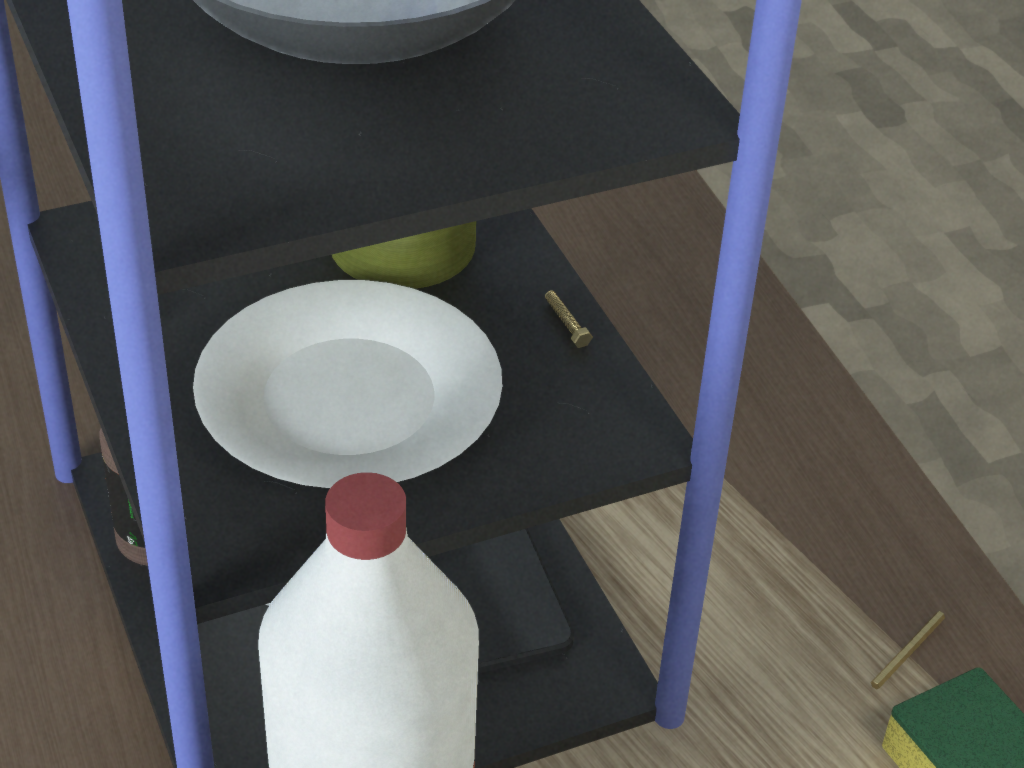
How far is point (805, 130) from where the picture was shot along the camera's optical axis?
2.575 metres

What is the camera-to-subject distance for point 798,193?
2.466 metres

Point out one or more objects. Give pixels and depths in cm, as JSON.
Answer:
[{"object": "bolt", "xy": [570, 322], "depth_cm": 93.3}]

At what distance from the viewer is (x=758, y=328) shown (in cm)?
124.9

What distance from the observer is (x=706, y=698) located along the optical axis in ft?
3.338

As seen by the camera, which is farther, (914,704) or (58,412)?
(58,412)

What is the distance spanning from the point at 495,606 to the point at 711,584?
13.3 cm

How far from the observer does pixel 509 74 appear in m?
0.774

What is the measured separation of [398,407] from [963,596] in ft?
1.271

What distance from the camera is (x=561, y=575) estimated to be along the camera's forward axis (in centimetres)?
106.5

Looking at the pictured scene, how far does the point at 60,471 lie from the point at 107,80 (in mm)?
551

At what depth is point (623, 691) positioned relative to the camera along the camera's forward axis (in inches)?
39.59

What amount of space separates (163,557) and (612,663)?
13.33 inches

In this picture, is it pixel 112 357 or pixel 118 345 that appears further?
pixel 112 357

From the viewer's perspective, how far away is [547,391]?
2.971 ft

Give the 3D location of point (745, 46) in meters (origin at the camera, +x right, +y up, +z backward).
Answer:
(0.343, 0.496, -2.728)

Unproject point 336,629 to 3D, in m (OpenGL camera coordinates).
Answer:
(-0.066, -0.093, -0.702)

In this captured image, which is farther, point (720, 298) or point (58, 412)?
point (58, 412)
